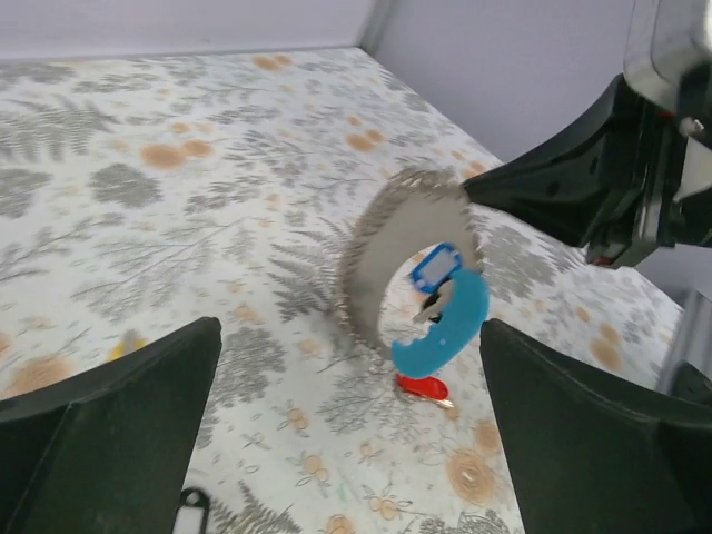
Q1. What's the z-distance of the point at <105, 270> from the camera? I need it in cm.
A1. 33 cm

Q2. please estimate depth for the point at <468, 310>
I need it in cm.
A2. 28 cm

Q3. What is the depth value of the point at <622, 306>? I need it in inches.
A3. 22 in

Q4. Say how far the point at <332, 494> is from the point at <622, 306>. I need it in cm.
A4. 48 cm

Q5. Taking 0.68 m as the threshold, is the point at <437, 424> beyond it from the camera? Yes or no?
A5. no

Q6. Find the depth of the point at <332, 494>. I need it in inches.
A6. 11 in

